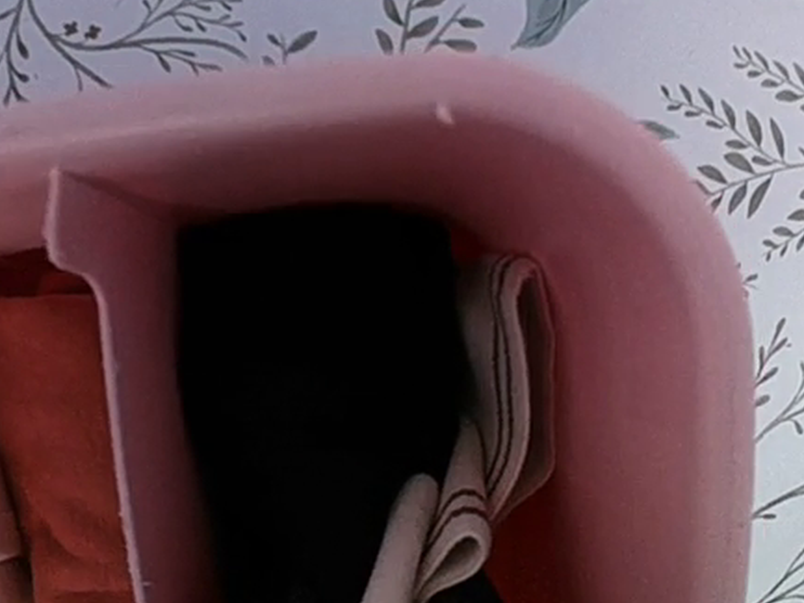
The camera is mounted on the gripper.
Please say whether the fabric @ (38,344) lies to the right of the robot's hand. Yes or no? No.
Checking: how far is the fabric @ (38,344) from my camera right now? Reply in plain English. The z-distance from the camera to the fabric @ (38,344) is 9.1 cm.
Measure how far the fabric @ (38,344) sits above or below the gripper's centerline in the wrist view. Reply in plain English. The up/down offset of the fabric @ (38,344) from the tool axis, in the gripper frame, is 3.3 cm up.
